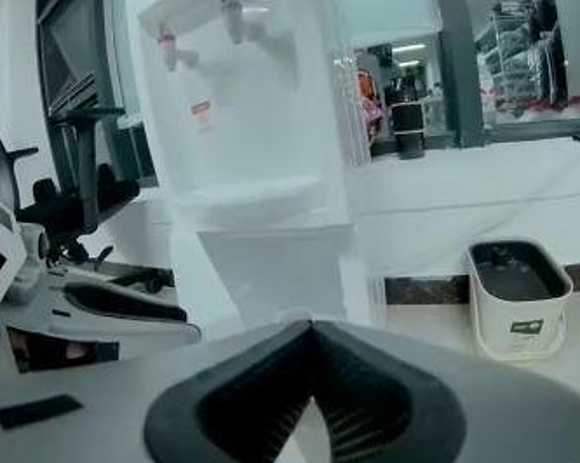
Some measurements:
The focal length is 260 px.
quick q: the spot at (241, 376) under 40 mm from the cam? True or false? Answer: false
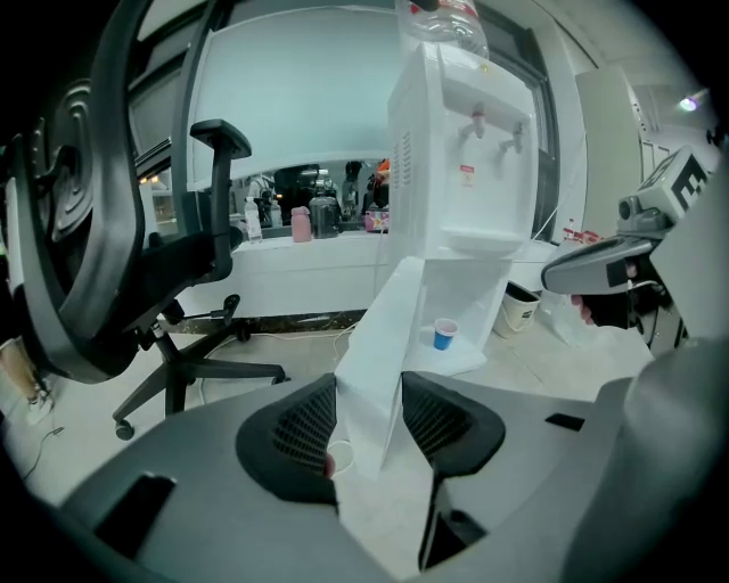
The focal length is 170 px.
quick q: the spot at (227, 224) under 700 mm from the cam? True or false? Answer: true
